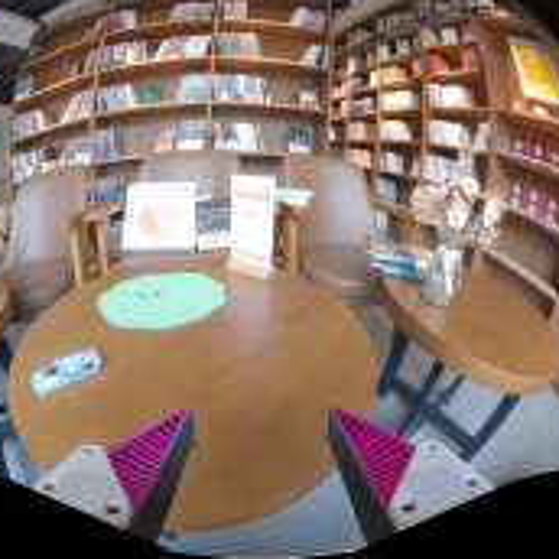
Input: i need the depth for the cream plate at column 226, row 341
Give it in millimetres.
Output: I can't answer that: there isn't a cream plate in the photo.
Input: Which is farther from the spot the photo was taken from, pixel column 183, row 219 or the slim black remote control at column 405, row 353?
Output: I don't see a slim black remote control.
